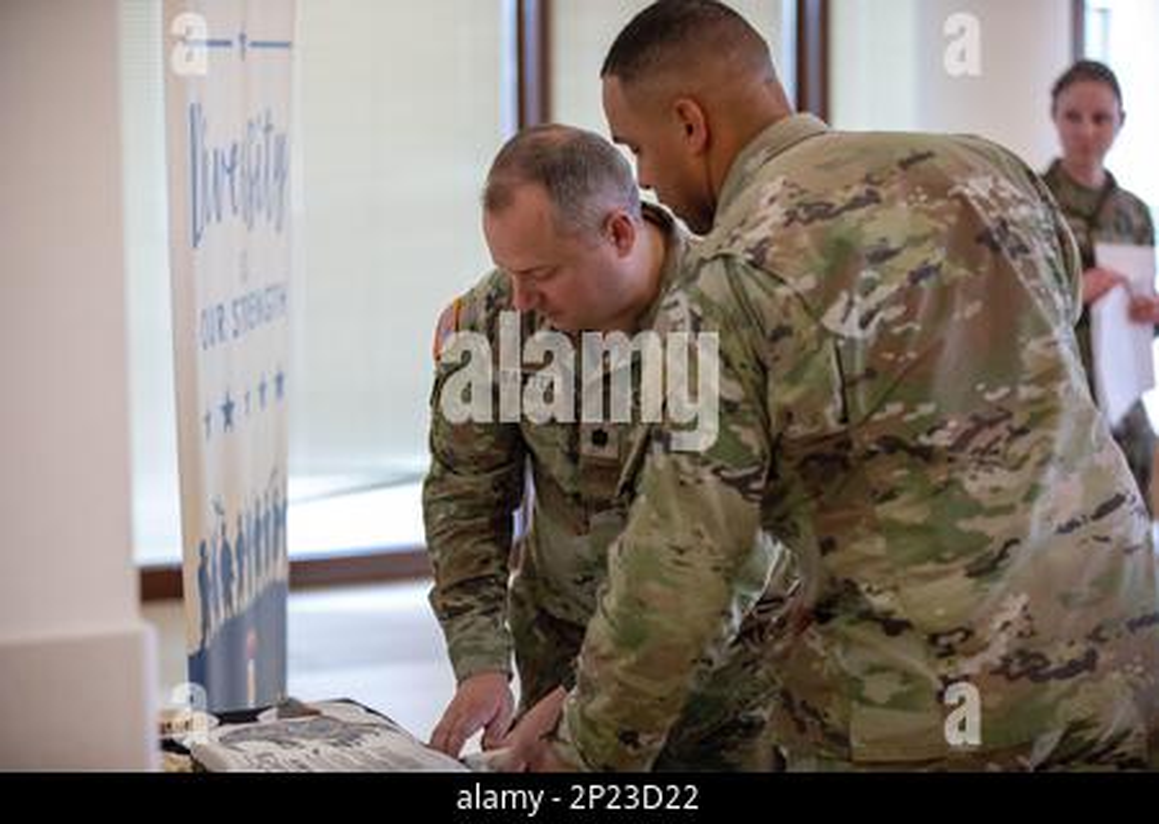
How far from the camera would you say the camouflage uniform jacket at (500, 485) is? Answer in a sentence.
Answer: Along the camera's viewing axis, the camouflage uniform jacket at (500, 485) is 3.32 m out.
What's farther from the viewpoint: the camouflage trousers at (704, 717) or the point at (791, 294)? Answer in a sentence.
Answer: Of the camouflage trousers at (704, 717) and the point at (791, 294), the one sitting further away is the camouflage trousers at (704, 717).
I'm trying to figure out how much farther back the point at (606, 274) is than the point at (1052, 372). Any idea? Answer in a sentence.
Answer: Along the optical axis, the point at (606, 274) is offset behind the point at (1052, 372) by 0.44 m.
What's the distance from my viewpoint to the bald soldier at (567, 451)? Answer in a sentence.
Answer: Along the camera's viewing axis, the bald soldier at (567, 451) is 3.24 m out.
Quick one: depth of the point at (1139, 585)? Answer in a sentence.
Answer: The estimated depth of the point at (1139, 585) from the camera is 2.75 m.
